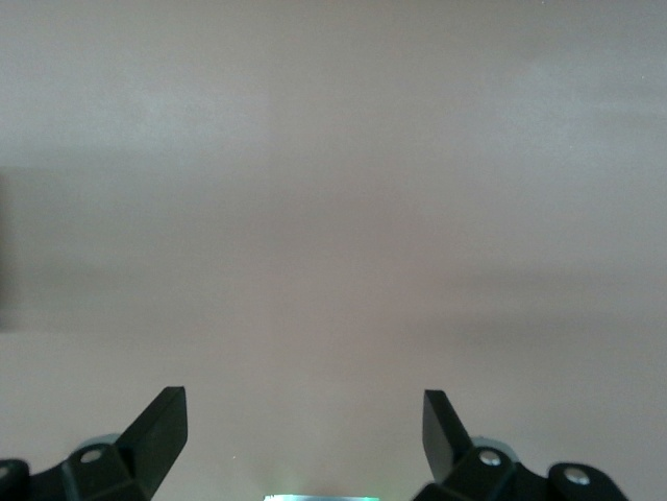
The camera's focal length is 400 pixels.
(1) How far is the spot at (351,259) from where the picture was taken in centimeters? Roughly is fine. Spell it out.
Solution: sixty centimetres
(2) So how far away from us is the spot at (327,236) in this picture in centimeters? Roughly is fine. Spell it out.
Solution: fifty-nine centimetres
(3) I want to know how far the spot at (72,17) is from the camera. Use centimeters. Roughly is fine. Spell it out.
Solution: fifty-four centimetres
